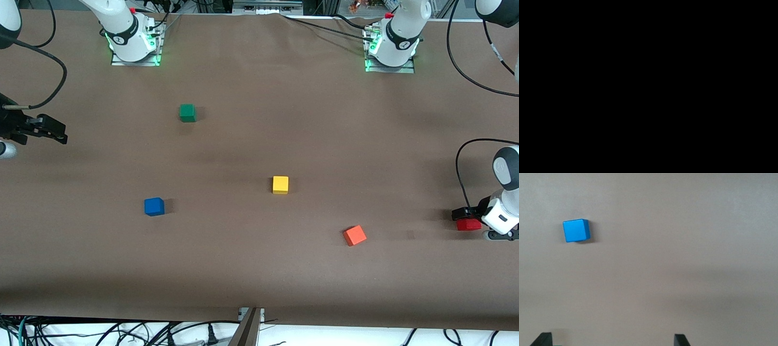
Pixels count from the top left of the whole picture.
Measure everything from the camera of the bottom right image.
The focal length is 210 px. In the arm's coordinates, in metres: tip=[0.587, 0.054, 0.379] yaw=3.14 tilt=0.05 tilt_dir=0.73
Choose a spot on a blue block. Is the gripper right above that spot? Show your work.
Blue block: at (575, 230)
Where the gripper would land: (628, 264)
Error right in the image ≈ -0.122 m
Error up in the image ≈ 0.089 m
Image right, in the arm's axes = (cos(yaw), sin(yaw)) = (cos(3.14), sin(3.14)) = (-1.000, 0.002)
Image up, in the arm's axes = (-sin(yaw), cos(yaw)) = (-0.002, -1.000)
Move = error right × image right + error up × image up = -0.122 × (-1.000, 0.002) + 0.089 × (-0.002, -1.000) = (0.122, -0.089) m
Goal = tip + move = (0.587, 0.054) + (0.122, -0.089) = (0.709, -0.035) m
Length of the move = √(0.122² + (-0.089)²) = 0.151 m
Lined up (within 0.02 m)? 0.151 ≥ 0.02, so no
